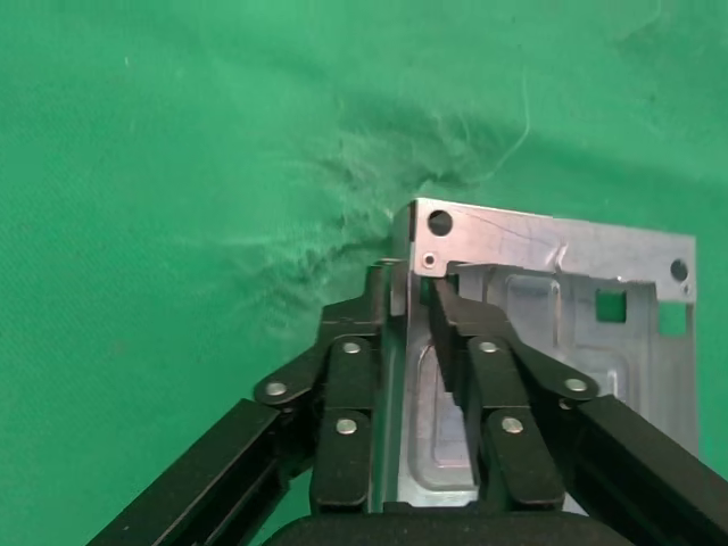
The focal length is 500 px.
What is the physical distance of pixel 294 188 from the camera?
169mm

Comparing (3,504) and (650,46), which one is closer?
(3,504)

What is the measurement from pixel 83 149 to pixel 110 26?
4.4cm

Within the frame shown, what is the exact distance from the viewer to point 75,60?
164 mm

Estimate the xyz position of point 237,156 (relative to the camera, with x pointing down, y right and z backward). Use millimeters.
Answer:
(-38, -42, -166)

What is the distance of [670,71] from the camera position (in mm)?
219

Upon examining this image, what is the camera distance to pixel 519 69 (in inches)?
7.74

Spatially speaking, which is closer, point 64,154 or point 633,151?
point 64,154

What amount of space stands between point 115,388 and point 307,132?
0.102 metres

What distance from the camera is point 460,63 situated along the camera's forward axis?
0.189 m

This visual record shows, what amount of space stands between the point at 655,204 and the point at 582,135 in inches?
1.67

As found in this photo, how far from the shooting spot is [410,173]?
0.178 meters

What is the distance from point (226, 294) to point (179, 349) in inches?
0.88

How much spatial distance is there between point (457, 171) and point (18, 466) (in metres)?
0.166

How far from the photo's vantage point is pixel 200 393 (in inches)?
6.08

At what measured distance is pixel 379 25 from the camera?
0.600 ft

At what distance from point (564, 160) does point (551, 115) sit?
0.019m

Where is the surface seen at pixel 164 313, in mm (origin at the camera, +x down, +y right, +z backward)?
(13, -62, -155)

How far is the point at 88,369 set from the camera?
0.148m

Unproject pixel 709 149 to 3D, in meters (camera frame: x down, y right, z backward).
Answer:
(-0.055, 0.154, -0.214)

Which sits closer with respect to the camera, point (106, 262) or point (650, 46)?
point (106, 262)
